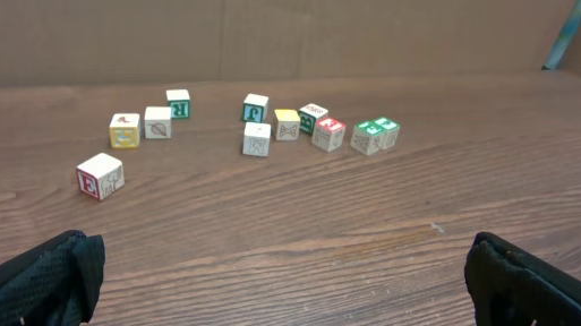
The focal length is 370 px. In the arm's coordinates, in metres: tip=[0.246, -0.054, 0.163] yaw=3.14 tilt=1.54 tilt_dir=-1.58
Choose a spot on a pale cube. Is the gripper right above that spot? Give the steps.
Pale cube: at (100, 172)
Spot straight below the gripper: below the picture
Offset right in the picture ≈ -0.141 m
Offset up in the picture ≈ 0.210 m
Picture right, in the arm's axes = (cos(yaw), sin(yaw)) = (cos(3.14), sin(3.14)) = (-1.000, 0.002)
Picture up, in the arm's axes = (-sin(yaw), cos(yaw)) = (-0.002, -1.000)
Move = offset right × picture right + offset up × picture up = -0.141 × (-1.000, 0.002) + 0.210 × (-0.002, -1.000) = (0.141, -0.210) m
Target = tip + move = (0.246, -0.054) + (0.141, -0.210) = (0.387, -0.264) m
Distance to move = √(0.141² + (-0.210)²) = 0.253 m
Lined up (within 0.02 m)? 0.253 ≥ 0.02, so no
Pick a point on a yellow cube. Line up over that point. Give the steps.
Yellow cube: at (125, 126)
Spot straight below the gripper: below the picture
Offset right in the picture ≈ -0.148 m
Offset up in the picture ≈ 0.297 m
Picture right, in the arm's axes = (cos(yaw), sin(yaw)) = (cos(3.14), sin(3.14)) = (-1.000, 0.002)
Picture up, in the arm's axes = (-sin(yaw), cos(yaw)) = (-0.002, -1.000)
Move = offset right × picture right + offset up × picture up = -0.148 × (-1.000, 0.002) + 0.297 × (-0.002, -1.000) = (0.147, -0.297) m
Target = tip + move = (0.246, -0.054) + (0.147, -0.297) = (0.393, -0.351) m
Distance to move = √(0.147² + (-0.297)²) = 0.331 m
Lined up before moving (within 0.02 m)? 0.331 ≥ 0.02, so no
